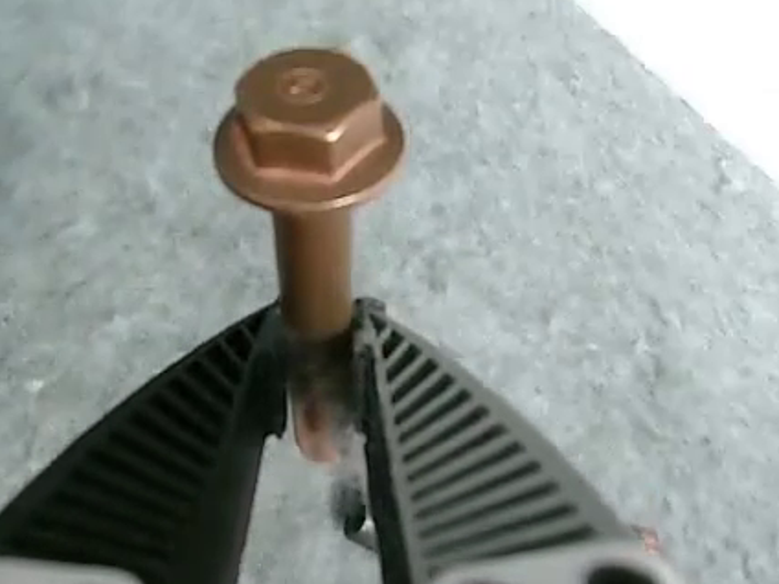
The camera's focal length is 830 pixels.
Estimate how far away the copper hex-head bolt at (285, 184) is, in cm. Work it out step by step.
Physical size ≈ 1.8 cm
Opposite edges: (215, 163), (354, 206)
Apparent size = √((354 − 215)² + (206 − 163)²) = 145 px
Depth = focal length × physical size / apparent size = 830 × 1.8 / 145 = 10.3 cm
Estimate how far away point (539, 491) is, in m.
0.09
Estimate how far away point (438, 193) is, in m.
0.37
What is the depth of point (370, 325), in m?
0.13
